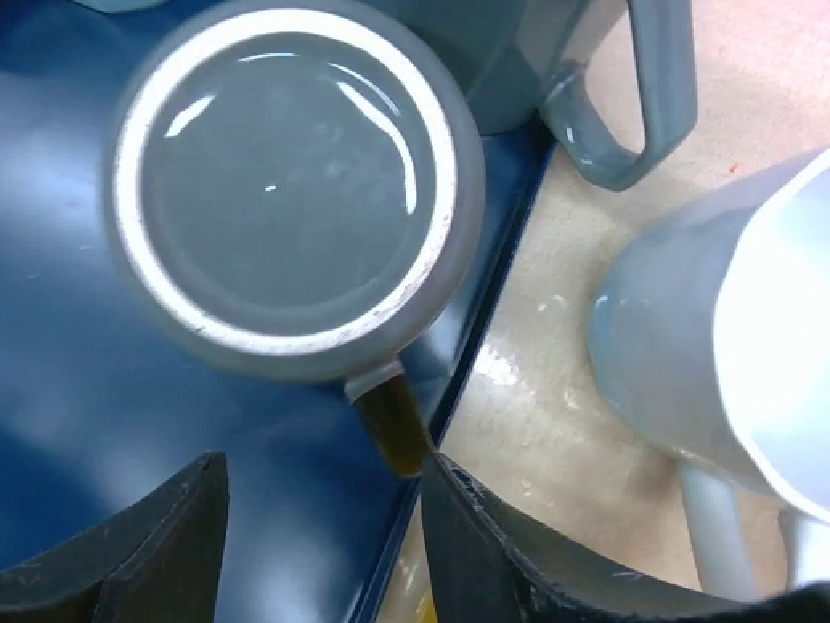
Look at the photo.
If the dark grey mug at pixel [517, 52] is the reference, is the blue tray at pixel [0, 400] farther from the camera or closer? farther
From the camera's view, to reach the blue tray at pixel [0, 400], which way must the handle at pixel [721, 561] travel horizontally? left
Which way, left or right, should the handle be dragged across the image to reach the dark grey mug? left
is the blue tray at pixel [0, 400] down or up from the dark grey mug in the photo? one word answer down
